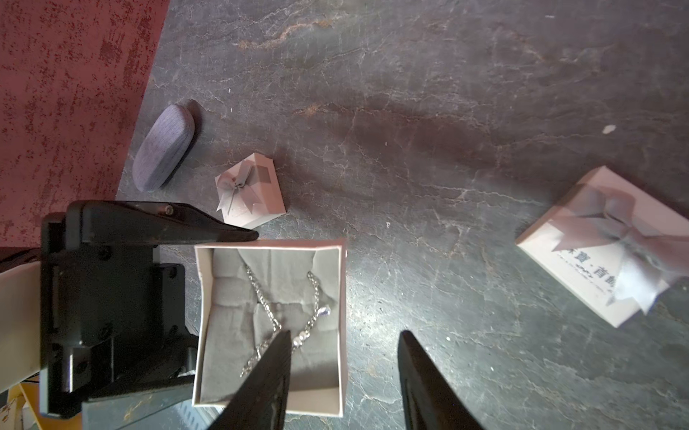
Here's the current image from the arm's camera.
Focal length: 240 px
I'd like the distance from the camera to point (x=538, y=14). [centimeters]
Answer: Estimated at 20.2 centimeters.
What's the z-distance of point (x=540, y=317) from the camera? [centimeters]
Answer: That's 19.6 centimeters.
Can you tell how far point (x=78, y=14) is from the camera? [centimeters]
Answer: Estimated at 41.9 centimeters.
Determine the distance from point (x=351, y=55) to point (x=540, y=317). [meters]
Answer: Just about 0.301 meters.
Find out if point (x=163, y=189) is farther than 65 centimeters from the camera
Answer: no
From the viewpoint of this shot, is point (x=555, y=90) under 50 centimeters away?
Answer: yes
